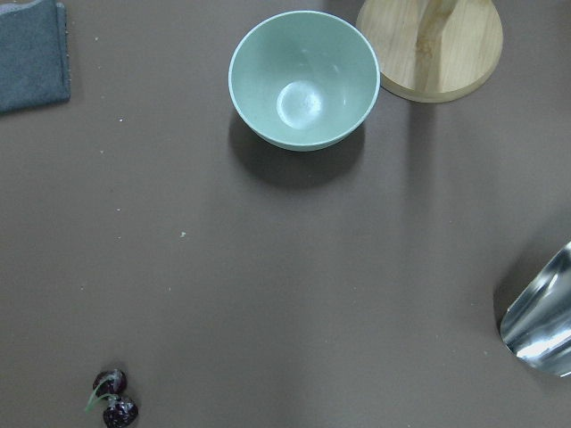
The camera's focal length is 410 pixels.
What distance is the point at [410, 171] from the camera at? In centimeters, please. 40.2cm.
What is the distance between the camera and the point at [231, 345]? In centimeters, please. 37.1cm.
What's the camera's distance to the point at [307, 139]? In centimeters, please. 39.6cm.
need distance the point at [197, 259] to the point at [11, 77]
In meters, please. 0.278m.
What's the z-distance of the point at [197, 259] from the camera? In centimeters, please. 38.9cm.
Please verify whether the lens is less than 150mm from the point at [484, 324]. No.
